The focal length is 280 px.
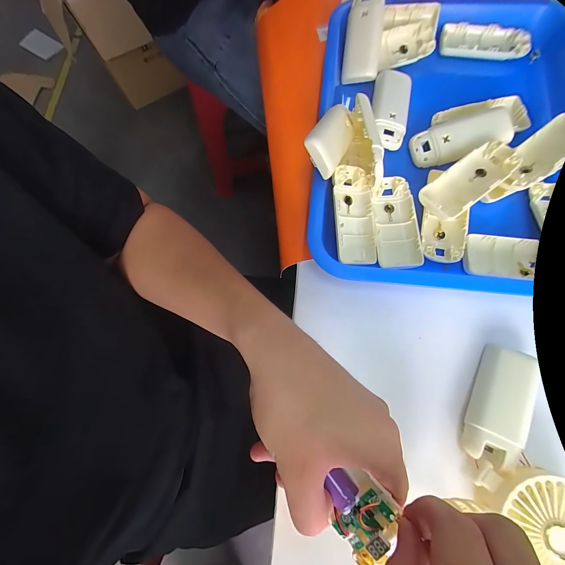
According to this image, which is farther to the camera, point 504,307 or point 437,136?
point 437,136

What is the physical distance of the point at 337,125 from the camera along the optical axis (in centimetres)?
28.6

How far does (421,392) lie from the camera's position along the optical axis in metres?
0.277

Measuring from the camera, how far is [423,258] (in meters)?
0.287

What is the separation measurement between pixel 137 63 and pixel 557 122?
1453 millimetres

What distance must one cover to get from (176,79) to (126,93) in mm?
328

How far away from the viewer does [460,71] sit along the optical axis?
37.4 cm

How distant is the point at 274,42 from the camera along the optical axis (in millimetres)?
486

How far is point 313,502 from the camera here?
0.516ft

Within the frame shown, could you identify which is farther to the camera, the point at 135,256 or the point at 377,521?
the point at 135,256

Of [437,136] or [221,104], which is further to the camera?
[221,104]

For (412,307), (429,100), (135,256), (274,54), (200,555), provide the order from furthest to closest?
(200,555), (274,54), (429,100), (412,307), (135,256)

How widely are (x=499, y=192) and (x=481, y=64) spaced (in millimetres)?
203

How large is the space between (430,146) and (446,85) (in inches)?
6.06

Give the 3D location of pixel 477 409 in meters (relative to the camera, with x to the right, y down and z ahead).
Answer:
(0.179, 0.116, 0.252)

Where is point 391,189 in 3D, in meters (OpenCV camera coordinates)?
(0.125, -0.107, 0.317)

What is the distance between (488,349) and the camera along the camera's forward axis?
0.272 m

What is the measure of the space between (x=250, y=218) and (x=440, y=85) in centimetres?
105.7

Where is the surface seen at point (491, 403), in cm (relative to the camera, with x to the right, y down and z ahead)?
(18.9, 10.9, 24.9)

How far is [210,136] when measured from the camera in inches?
42.71

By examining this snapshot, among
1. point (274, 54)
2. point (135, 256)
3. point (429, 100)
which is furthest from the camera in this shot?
point (274, 54)

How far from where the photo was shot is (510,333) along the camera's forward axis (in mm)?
276

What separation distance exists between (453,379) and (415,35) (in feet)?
1.363
